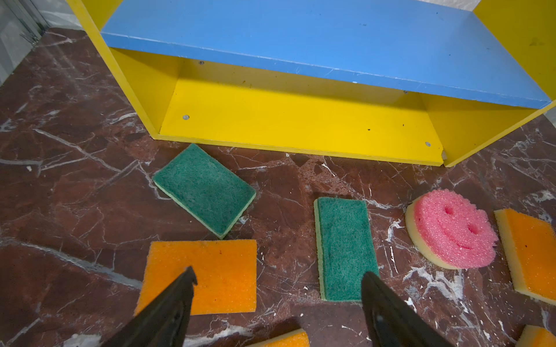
Which of the orange sponge at pixel 223,262 and the blue board at pixel 408,45 is the closer one to the gripper's fingertips? Answer: orange sponge
Looking at this image, which object is closer to the gripper's fingertips: the green sponge at pixel 205,188 or the round pink smiley sponge at pixel 452,234? Answer: green sponge
